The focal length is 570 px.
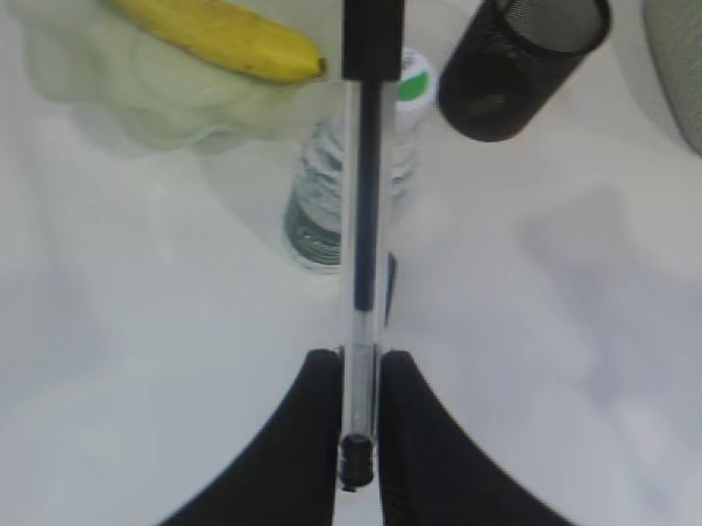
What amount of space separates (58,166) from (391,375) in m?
0.341

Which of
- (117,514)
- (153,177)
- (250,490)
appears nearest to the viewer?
(250,490)

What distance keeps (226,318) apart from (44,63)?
22.0 centimetres

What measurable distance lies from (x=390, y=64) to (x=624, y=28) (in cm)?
50.6

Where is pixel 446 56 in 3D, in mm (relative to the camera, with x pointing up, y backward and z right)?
(168, -461, 77)

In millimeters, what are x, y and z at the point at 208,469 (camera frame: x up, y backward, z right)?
(-117, -331, -80)

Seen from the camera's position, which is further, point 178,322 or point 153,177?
point 153,177

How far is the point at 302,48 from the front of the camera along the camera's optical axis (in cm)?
38.3

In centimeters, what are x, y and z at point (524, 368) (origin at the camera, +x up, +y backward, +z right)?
(-7.0, -38.6, 11.5)

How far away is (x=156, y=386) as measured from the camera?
0.339m

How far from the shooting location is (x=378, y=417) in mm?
119

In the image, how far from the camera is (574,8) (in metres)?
0.386

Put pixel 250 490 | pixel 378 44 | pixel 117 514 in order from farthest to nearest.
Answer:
1. pixel 117 514
2. pixel 378 44
3. pixel 250 490

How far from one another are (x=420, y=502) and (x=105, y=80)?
0.399 meters

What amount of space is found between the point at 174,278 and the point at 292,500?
31.1 cm

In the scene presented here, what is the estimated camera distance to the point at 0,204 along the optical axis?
1.172 feet

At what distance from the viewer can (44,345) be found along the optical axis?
336 millimetres

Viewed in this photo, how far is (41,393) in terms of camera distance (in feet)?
1.073

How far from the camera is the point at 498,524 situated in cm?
6.5

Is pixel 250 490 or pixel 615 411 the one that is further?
pixel 615 411

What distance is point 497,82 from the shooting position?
38.3 centimetres

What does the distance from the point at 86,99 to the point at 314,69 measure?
158 mm
